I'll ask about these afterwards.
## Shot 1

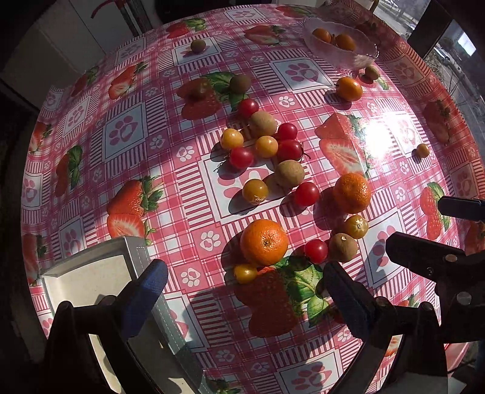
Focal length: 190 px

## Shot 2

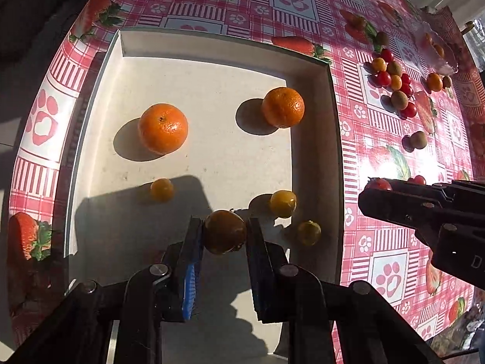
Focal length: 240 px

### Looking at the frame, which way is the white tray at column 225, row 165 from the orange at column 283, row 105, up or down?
down

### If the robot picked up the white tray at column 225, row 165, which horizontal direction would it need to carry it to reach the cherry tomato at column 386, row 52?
right

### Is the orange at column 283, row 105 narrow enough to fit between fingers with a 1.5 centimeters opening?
no

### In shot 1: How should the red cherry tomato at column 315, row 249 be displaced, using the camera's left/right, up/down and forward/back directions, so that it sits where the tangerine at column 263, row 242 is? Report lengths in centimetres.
4.7 centimeters left, 0.9 centimeters up, 1.0 centimeters back

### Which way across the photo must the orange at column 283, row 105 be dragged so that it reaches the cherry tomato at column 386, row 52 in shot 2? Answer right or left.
right

